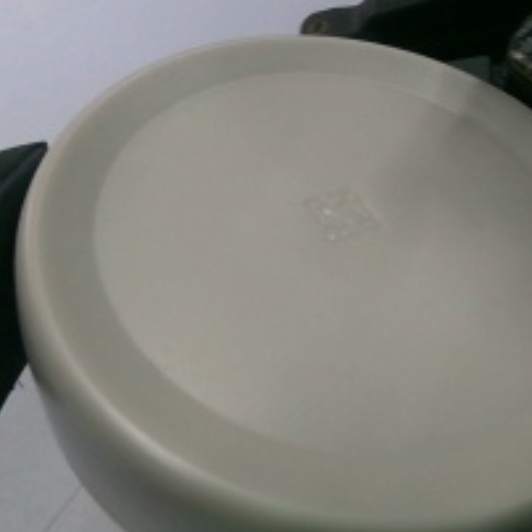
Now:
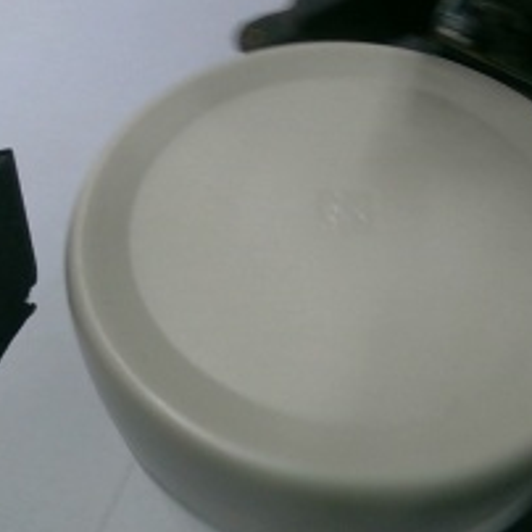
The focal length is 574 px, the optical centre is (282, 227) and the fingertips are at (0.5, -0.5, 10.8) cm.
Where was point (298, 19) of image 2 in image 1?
[363, 17]
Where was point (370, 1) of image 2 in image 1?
[445, 11]
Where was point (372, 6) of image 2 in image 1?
[448, 19]
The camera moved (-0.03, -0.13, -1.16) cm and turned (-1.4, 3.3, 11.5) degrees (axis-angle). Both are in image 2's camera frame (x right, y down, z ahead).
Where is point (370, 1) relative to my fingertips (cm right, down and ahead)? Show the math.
Same point in image 1: (445, 11)
Lens distortion: small
With the camera's turn undone = (445, 11) rotated by (1.4, -3.3, -11.5) degrees = (364, -27)
Parallax in y = -27 - 1 = -28 px
Pixels from centre = -27 - 227 = -254 px
Depth = (focal length * move down - pixels from centre * move ahead) / parallax = (574 * (-0.13) - (-254) * (-1.16)) / (-28) = (-74.62 - 294.64) / (-28) = -369.26 / (-28) = 13.2 cm
Right of the camera = (x - centre x) * depth / focal length = (370 - 282) * 13.2 / 574 = 2.0 cm
Down from the camera = (y - centre y) * depth / focal length = (1 - 227) * 13.2 / 574 = -5.2 cm
From the fingertips = (right, down, depth) - fingertips = (2.0, -5.2, 13.2) - (0.5, -0.5, 10.8) = (1.5, -4.7, 2.4) cm
Is that point where the fingertips would close? no
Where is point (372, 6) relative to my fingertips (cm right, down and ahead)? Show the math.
Same point in image 1: (448, 19)
Lens distortion: small
With the camera's turn undone = (448, 19) rotated by (1.4, -3.3, -11.5) degrees = (369, -20)
Parallax in y = -20 - 6 = -26 px
Pixels from centre = -20 - 227 = -247 px
Depth = (focal length * move down - pixels from centre * move ahead) / parallax = (574 * (-0.13) - (-247) * (-1.16)) / (-26) = (-74.62 - 286.52) / (-26) = -361.14 / (-26) = 13.9 cm
Right of the camera = (x - centre x) * depth / focal length = (372 - 282) * 13.9 / 574 = 2.2 cm
Down from the camera = (y - centre y) * depth / focal length = (6 - 227) * 13.9 / 574 = -5.4 cm
From the fingertips = (right, down, depth) - fingertips = (2.2, -5.4, 13.9) - (0.5, -0.5, 10.8) = (1.7, -4.9, 3.1) cm
Is that point where the fingertips would close? no
